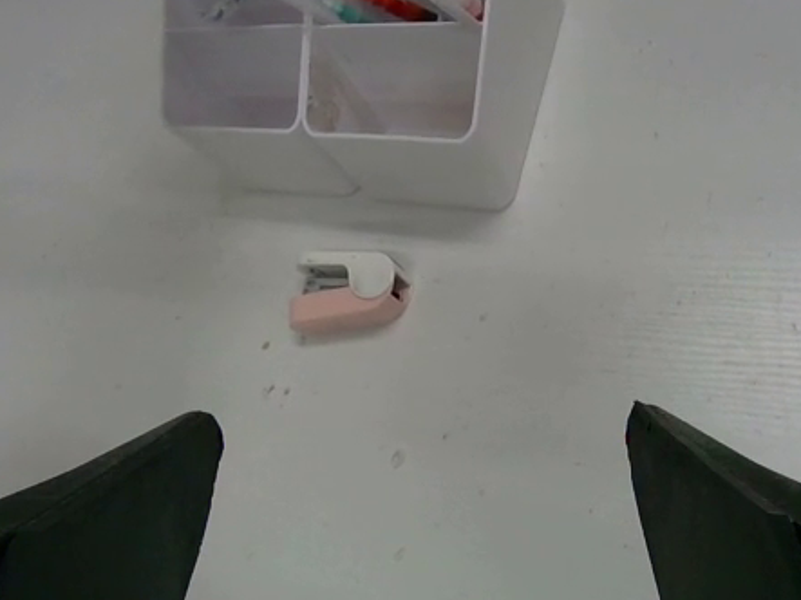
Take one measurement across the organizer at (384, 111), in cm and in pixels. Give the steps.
Real size ≈ 21.3 cm
Edges: (165, 51), (552, 51)
Size in pixels = 552 − 165 = 387 px
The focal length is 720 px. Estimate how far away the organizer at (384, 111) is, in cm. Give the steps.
Depth = focal length × real size ÷ size in pixels = 720 × 21.3 ÷ 387 = 39.6 cm
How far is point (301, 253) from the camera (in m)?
0.420
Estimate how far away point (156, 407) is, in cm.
42.0
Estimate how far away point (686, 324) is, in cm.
33.2
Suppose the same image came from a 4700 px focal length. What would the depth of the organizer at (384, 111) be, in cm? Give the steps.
Depth = focal length × real size ÷ size in pixels = 4700 × 21.3 ÷ 387 = 258.7 cm
